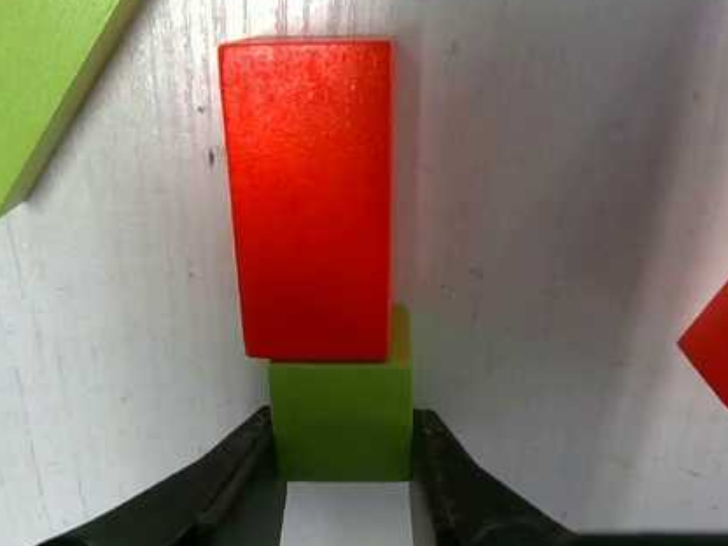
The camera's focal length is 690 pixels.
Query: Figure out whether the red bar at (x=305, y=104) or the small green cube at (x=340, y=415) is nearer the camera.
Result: The red bar
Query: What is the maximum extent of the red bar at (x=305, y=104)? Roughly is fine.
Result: 5 cm
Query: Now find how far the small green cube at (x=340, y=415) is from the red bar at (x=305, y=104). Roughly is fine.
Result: 5 cm
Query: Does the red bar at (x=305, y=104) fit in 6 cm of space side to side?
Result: Yes
